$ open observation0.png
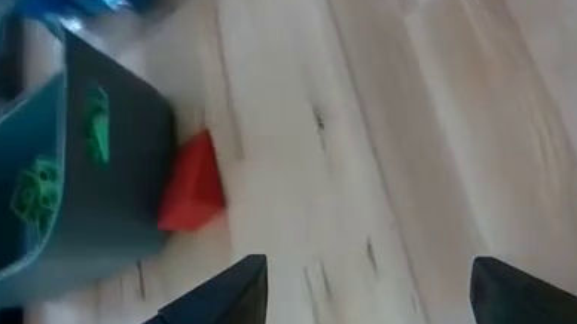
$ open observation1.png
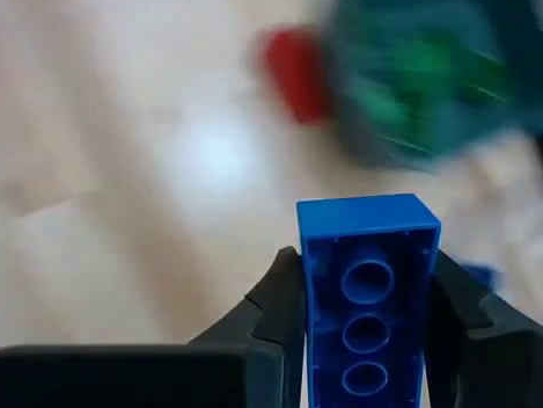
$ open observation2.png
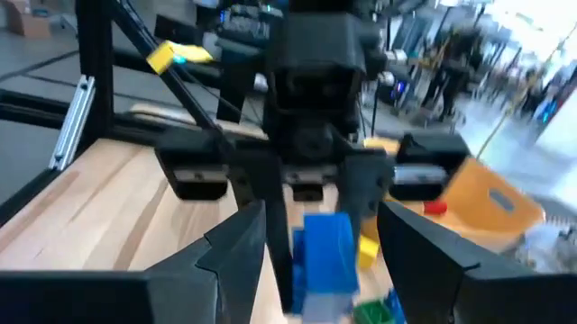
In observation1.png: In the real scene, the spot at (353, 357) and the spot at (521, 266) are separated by 313 millimetres, point to point.
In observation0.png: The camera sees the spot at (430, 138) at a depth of 210 millimetres.
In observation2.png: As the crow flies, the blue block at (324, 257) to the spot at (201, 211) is 340 millimetres.
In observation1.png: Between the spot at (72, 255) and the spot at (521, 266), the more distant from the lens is the spot at (521, 266).
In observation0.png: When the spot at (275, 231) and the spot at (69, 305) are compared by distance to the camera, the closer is the spot at (275, 231).
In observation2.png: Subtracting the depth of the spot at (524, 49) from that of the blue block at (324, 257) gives -4231 millimetres.
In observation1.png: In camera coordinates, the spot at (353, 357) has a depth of 93 millimetres.
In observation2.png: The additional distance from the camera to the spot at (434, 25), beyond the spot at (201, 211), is 3819 millimetres.
